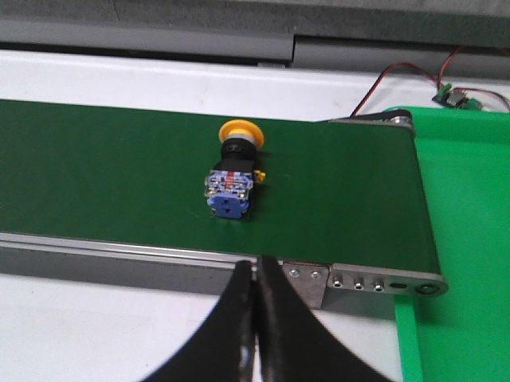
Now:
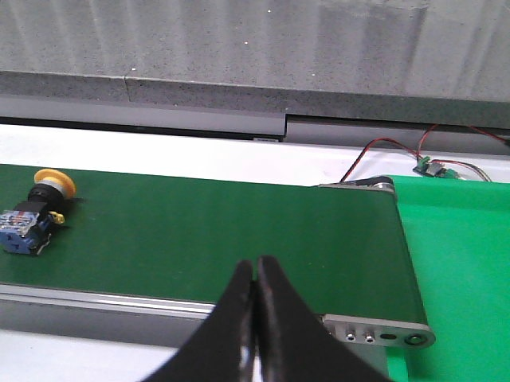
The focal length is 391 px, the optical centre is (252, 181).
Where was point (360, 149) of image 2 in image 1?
[376, 75]
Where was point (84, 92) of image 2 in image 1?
[67, 10]
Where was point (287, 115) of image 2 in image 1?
[295, 36]
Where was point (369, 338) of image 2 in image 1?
[378, 287]
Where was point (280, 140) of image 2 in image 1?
[288, 65]
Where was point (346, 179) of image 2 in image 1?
[358, 111]
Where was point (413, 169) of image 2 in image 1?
[433, 99]
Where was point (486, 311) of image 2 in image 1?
[500, 254]
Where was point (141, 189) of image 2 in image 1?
[134, 124]
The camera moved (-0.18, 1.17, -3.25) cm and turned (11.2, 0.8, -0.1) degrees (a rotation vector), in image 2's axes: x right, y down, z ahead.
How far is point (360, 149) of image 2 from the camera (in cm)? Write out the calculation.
Match in image 1: (376, 75)
Lens distortion: small
Without the rotation = (376, 75) rotated by (-11.2, -0.8, 0.1) degrees = (366, 154)
Shift in x = 366 - 360 = 6 px, too small to triangulate
Depth by eye ≈ 57.6 cm
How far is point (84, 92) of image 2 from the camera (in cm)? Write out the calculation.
Match in image 1: (67, 10)
Lens distortion: small
Without the rotation = (67, 10) rotated by (-11.2, -0.8, 0.1) degrees = (72, 94)
Shift in x = 72 - 84 = -12 px
Pixels from centre = 72 - 252 = -180 px
Depth = (focal length · move right - pixels from centre · move ahead) / shift = (391 · (-0.18) - (-180) · (-3.25)) / (-12) = (-70.38 - 585) / (-12) = -655.38 / (-12) = 54.6 cm
